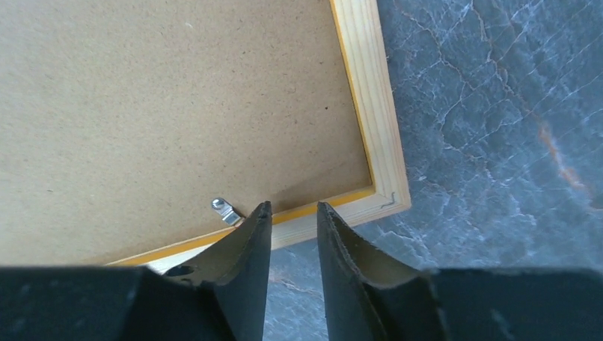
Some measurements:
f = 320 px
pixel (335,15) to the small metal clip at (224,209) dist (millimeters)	103
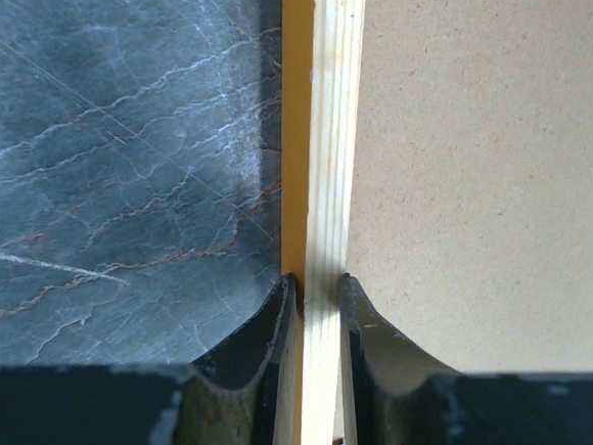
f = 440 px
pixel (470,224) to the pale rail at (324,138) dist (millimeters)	90
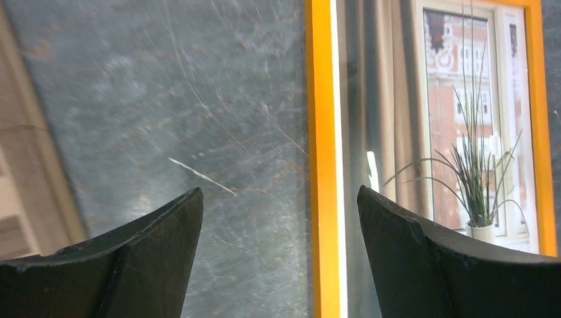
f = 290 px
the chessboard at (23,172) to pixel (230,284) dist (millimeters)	185
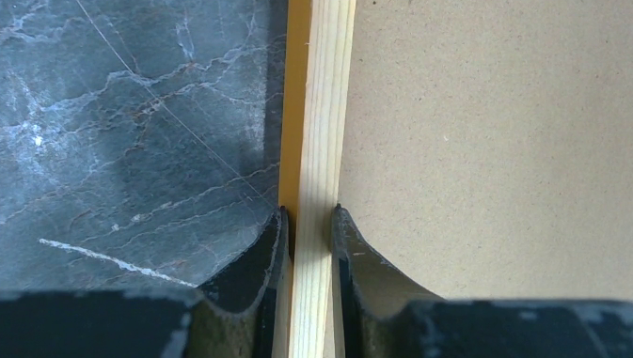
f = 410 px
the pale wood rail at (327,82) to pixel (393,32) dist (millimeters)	38
